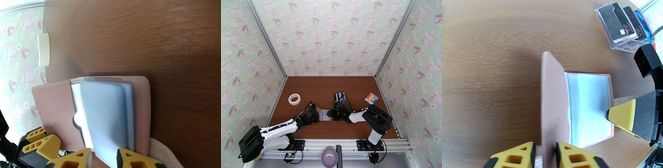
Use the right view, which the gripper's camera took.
What forward distance along the tool axis separates the fingertips from the credit cards at column 623, row 23? 14.0 centimetres.
left/right distance from the fingertips to the credit cards at column 623, row 23 Right by 14.4 centimetres.
Relative to the claw's center line in the wrist camera, how far up or down is the credit cards at column 623, row 23? Up by 11.9 centimetres.
